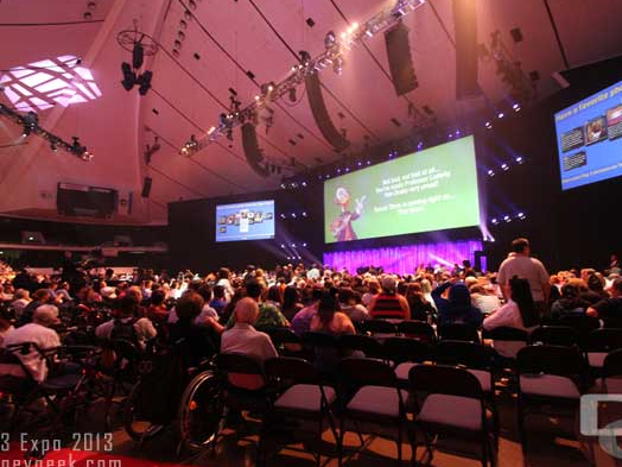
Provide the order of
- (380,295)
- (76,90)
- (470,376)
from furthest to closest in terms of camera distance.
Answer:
(76,90) > (380,295) > (470,376)

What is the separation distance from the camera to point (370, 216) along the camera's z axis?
42.0ft

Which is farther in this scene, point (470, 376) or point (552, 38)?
point (552, 38)

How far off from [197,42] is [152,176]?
9.75m

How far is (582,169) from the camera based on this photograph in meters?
7.11

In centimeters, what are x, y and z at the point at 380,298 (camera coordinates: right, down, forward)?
(90, 84, 441)

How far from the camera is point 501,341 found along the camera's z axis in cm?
311

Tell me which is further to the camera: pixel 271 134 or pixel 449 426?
pixel 271 134

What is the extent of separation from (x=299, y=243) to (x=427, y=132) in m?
8.04

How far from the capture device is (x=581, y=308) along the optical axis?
3.87m

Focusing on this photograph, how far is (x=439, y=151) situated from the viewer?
35.2 feet

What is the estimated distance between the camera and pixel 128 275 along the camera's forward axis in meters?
20.6

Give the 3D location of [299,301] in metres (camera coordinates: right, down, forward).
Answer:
(-0.18, 1.17, 5.94)

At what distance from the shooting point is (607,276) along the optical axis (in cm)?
668

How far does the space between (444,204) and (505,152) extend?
2.24 metres

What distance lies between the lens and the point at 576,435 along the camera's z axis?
2572 millimetres

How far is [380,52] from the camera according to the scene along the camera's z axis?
977 cm

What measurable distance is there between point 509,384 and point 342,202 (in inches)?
433

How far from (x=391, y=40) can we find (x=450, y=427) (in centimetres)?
698

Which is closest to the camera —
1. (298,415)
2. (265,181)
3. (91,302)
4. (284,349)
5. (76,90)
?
(298,415)

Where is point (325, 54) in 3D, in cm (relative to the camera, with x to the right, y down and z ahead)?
(36, -422, 813)

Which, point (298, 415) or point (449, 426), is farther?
point (298, 415)

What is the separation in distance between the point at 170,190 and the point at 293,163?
330 inches
